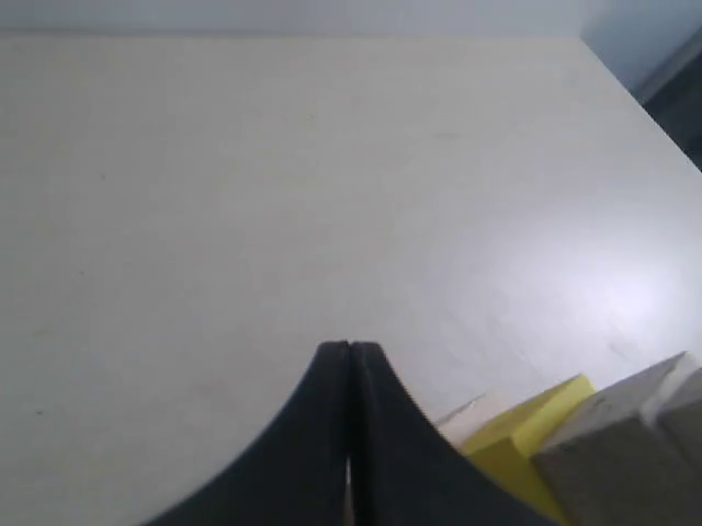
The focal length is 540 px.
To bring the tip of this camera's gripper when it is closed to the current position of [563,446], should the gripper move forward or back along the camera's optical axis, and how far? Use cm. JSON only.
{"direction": "forward", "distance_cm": 6.1}

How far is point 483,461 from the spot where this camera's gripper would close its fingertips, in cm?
11.3

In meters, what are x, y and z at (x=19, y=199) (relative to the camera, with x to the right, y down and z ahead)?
(-0.195, -0.023, 0.323)

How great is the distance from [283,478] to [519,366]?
39.6 cm

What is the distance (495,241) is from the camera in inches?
19.94

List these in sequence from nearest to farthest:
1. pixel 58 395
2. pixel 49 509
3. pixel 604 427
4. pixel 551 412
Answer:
1. pixel 604 427
2. pixel 551 412
3. pixel 49 509
4. pixel 58 395

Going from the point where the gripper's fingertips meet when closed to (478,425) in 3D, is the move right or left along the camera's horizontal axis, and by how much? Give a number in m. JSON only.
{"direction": "right", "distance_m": 0.064}

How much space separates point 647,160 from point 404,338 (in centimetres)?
56.0

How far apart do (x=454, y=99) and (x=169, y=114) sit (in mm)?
337

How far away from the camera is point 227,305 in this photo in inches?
13.62

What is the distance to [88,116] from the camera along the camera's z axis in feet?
1.238

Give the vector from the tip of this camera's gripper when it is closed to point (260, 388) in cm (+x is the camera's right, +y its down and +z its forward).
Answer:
(-5.5, 5.8, 20.6)

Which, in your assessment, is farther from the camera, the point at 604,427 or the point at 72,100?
the point at 72,100

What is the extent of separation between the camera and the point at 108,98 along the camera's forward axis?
39.4 centimetres

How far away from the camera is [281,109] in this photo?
0.476 meters

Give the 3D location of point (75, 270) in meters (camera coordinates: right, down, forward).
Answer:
(-0.158, 0.018, 0.315)

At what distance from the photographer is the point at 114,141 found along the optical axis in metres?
0.376

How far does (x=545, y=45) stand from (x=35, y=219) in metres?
0.754

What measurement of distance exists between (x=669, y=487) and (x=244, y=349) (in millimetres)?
236

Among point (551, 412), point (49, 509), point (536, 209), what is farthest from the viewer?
point (536, 209)

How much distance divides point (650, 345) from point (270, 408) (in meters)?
0.390

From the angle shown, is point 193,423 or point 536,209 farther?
point 536,209

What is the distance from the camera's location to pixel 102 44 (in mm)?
417

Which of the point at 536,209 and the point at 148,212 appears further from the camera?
the point at 536,209

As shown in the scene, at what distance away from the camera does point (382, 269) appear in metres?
0.423

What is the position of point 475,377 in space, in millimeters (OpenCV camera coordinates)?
(94, 104, 404)

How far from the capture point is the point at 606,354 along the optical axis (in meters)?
0.485
